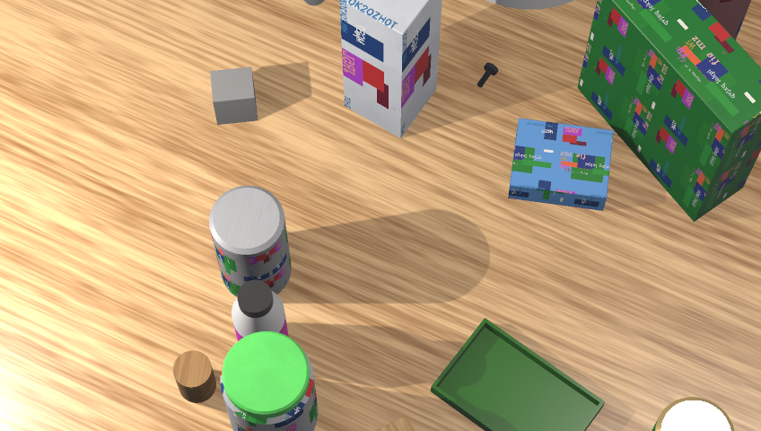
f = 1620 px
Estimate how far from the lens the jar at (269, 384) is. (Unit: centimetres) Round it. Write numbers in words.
One hundred thirty-five centimetres.
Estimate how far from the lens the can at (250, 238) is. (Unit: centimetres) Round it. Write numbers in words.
One hundred forty centimetres.
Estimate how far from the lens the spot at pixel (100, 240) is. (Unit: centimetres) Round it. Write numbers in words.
One hundred fifty-four centimetres.
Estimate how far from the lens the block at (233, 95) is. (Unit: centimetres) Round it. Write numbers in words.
One hundred fifty-four centimetres.
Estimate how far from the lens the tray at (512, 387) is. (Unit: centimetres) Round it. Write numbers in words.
One hundred forty-seven centimetres.
